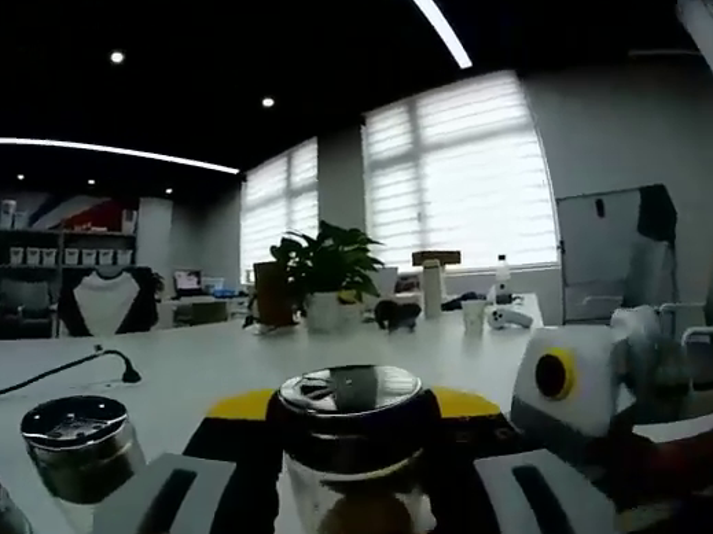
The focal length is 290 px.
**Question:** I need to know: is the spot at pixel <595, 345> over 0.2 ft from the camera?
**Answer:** yes

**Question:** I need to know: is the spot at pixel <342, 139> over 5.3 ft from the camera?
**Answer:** yes

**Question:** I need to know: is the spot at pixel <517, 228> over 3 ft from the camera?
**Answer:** yes

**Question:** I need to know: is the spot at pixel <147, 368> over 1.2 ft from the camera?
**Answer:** yes

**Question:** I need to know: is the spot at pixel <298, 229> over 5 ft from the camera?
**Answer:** yes

